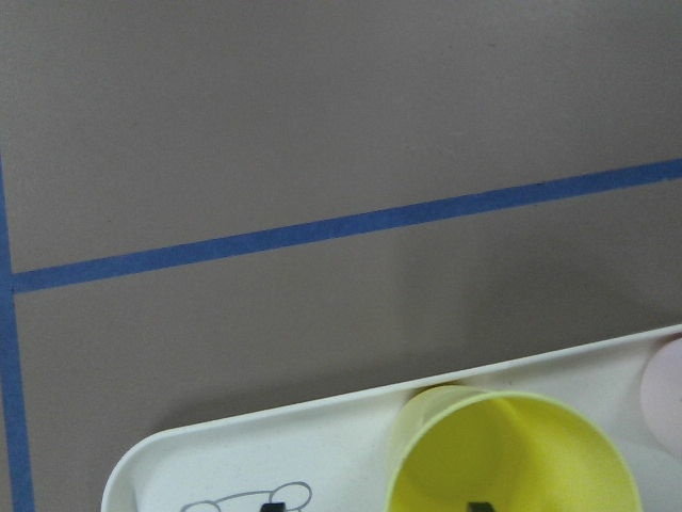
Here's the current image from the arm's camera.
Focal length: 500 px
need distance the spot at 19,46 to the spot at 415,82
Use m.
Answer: 0.201
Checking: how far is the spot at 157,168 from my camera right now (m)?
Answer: 0.243
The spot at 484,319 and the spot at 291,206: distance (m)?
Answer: 0.107
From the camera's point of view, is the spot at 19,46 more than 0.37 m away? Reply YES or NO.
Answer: NO.
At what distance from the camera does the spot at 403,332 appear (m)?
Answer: 0.234
